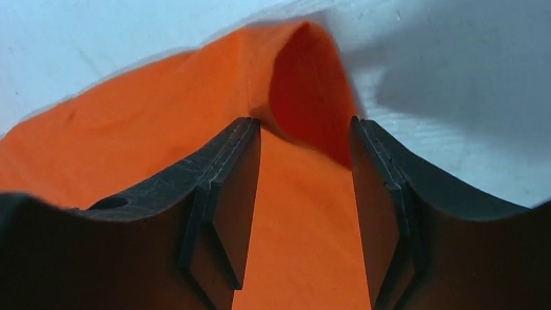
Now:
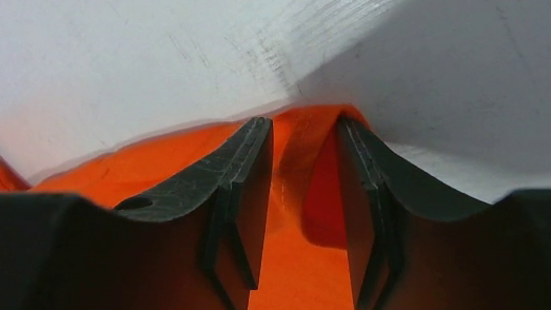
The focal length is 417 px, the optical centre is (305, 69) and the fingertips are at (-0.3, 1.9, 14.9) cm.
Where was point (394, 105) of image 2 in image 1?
[448, 15]
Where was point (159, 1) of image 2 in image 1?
out of view
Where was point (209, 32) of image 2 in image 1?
out of view
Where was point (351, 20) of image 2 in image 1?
out of view
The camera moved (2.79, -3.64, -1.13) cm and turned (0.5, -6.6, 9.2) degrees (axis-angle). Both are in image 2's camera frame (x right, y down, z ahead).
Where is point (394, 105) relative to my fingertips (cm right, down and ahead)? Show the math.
Match in image 1: (448, 15)
Lens distortion: small
Corrected for the turn = (448, 15) rotated by (-0.5, 6.6, -9.2) degrees = (493, -11)
Shift in y = -11 - 105 = -116 px
Pixels from centre = -11 - 69 = -80 px
Depth = (focal length * move down - pixels from centre * move ahead) / shift = (417 * (-3.64) - (-80) * (-1.13)) / (-116) = (-1517.88 - 90.4) / (-116) = -1608.28 / (-116) = 13.9 cm
Right of the camera = (x - centre x) * depth / focal length = (394 - 305) * 13.9 / 417 = 3.0 cm
Down from the camera = (y - centre y) * depth / focal length = (105 - 69) * 13.9 / 417 = 1.2 cm
Offset = (right, down, depth) - fingertips = (3.0, 1.2, 13.9) - (-0.3, 1.9, 14.9) = (3.3, -0.7, -1.0) cm
Between the fingers? maybe
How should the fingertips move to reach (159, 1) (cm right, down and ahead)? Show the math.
Match in image 1: out of view, so can't triangulate
Depth: about 17.5 cm
Right of the camera = (x - centre x) * depth / focal length = (159 - 305) * 17.5 / 417 = -6.1 cm
Down from the camera = (y - centre y) * depth / focal length = (1 - 69) * 17.5 / 417 = -2.9 cm
Offset = (right, down, depth) - fingertips = (-6.1, -2.9, 17.5) - (-0.3, 1.9, 14.9) = (-5.8, -4.8, 2.6) cm
Between the fingers? no
